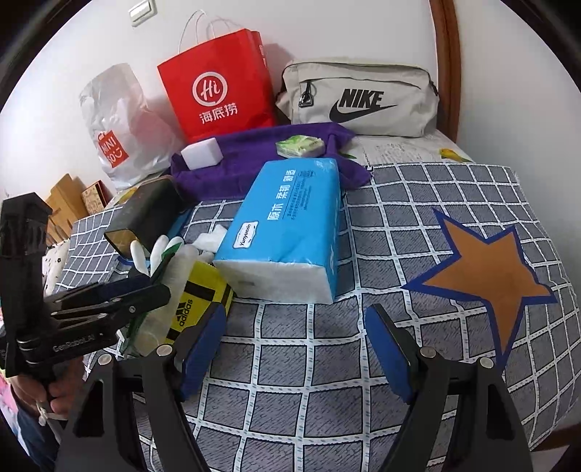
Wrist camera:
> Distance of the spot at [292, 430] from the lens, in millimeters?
The depth is 112 millimeters.
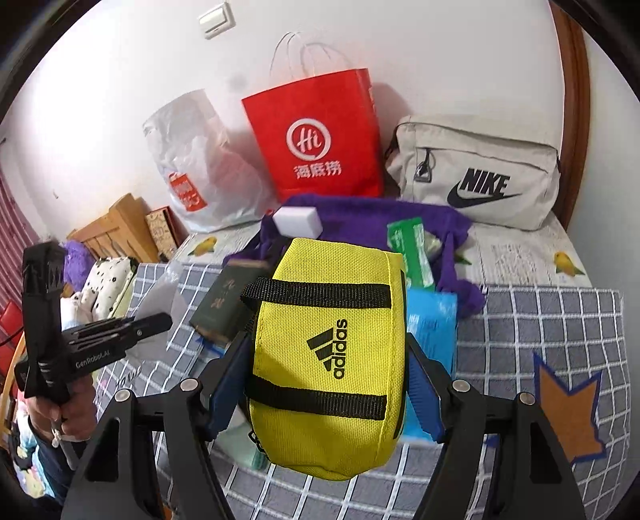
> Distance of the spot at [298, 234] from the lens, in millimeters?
The depth is 438 millimeters.
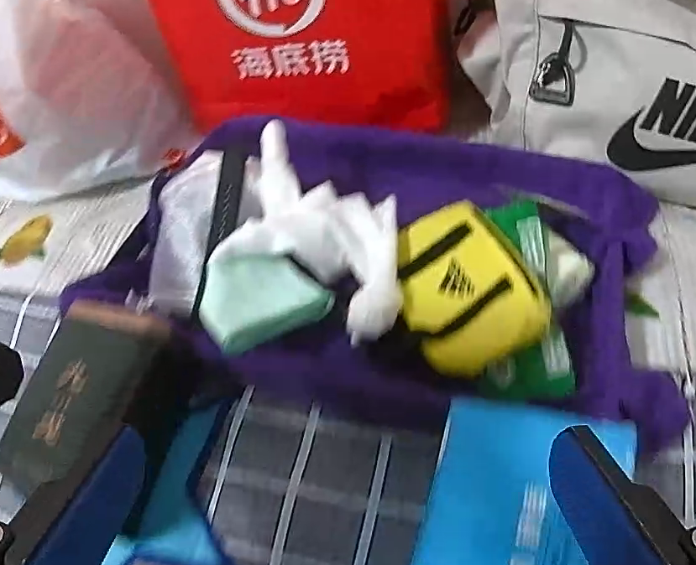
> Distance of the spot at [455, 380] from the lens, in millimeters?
The depth is 261 millimeters.
